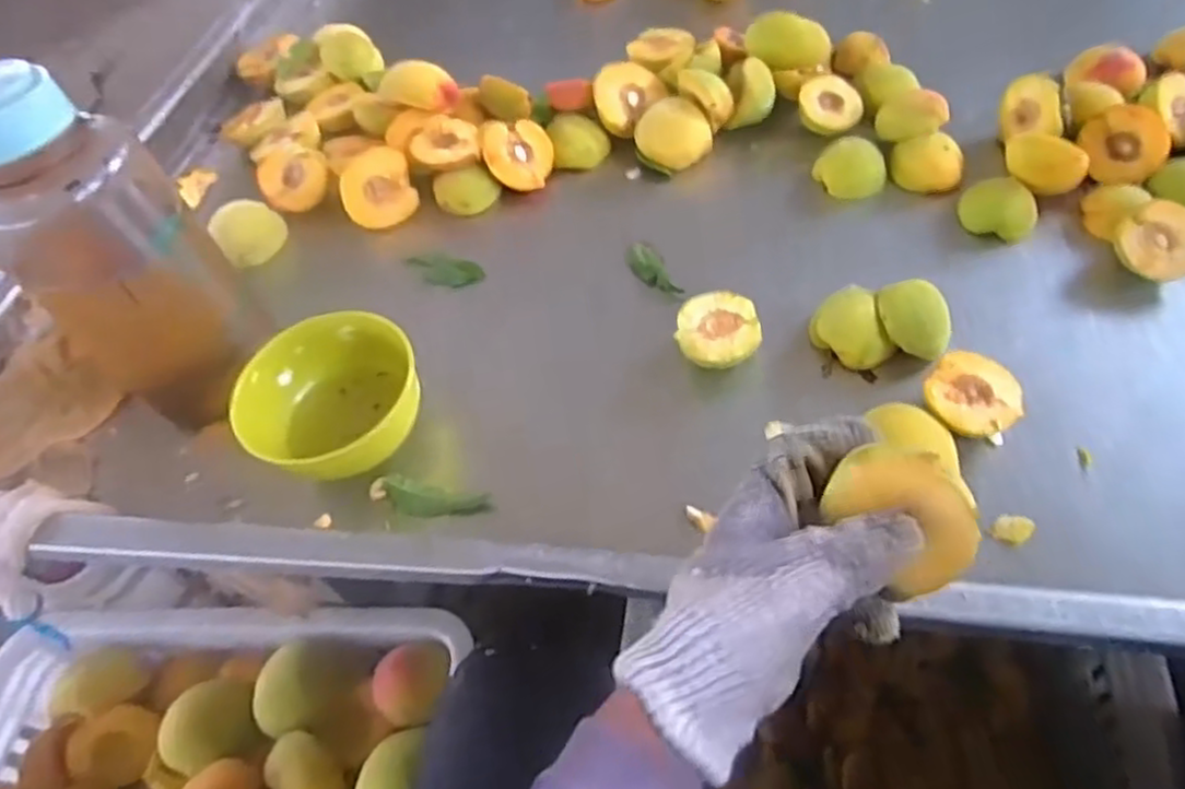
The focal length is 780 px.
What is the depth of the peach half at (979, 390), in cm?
51.1
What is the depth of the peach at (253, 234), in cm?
64.7
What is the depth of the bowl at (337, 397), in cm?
52.7
